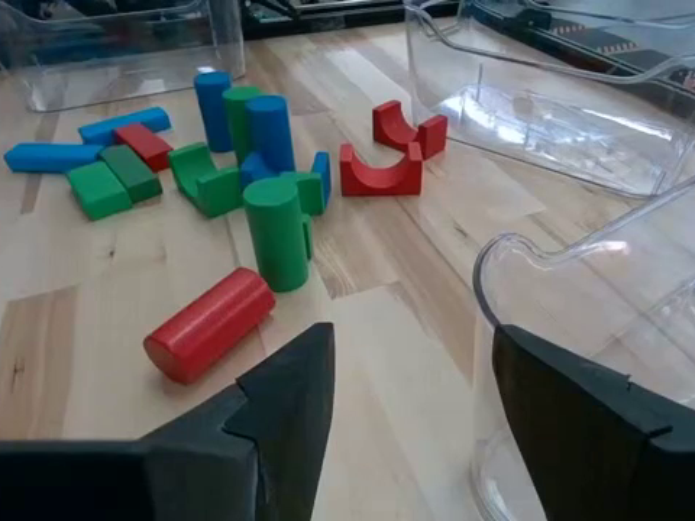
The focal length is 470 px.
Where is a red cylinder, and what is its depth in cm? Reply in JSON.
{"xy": [187, 345], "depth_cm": 22.0}
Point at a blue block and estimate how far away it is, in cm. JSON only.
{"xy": [42, 158], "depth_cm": 37.7}
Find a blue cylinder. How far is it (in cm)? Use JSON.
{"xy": [267, 107], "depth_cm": 33.5}
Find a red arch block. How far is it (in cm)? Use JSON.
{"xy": [396, 180], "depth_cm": 35.4}
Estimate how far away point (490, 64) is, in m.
0.369
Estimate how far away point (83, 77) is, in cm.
47.7
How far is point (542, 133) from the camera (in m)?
0.399
